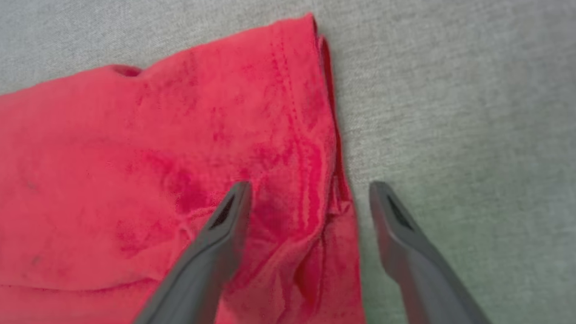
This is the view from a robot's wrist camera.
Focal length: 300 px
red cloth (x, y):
(x=100, y=171)
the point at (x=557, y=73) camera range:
9.4 cm.
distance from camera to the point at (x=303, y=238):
11.3 cm.
